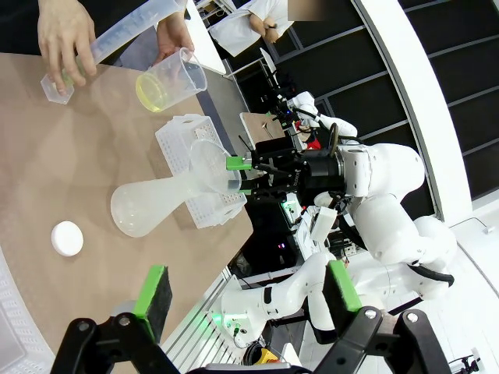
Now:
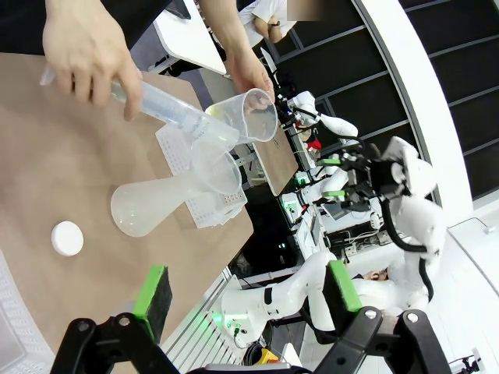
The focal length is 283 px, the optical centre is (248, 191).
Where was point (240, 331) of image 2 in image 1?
[240, 331]
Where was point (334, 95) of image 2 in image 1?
[334, 95]
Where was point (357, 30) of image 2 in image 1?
[357, 30]
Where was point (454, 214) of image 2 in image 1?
[453, 214]
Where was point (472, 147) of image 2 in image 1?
[471, 147]
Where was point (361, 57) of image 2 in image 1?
[360, 57]
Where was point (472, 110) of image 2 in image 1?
[472, 110]
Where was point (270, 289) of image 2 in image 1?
[269, 288]
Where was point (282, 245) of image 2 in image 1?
[282, 245]
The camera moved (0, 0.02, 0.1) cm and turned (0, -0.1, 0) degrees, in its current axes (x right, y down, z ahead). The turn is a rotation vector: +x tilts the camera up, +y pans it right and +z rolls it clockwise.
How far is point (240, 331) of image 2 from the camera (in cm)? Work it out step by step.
Same point in image 1: (240, 331)
Lens distortion: too large to triangulate
Depth by eye ≈ 85.3 cm
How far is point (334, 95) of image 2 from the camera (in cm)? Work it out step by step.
Same point in image 1: (334, 95)
Lens distortion: too large to triangulate
Depth by eye ≈ 425.5 cm
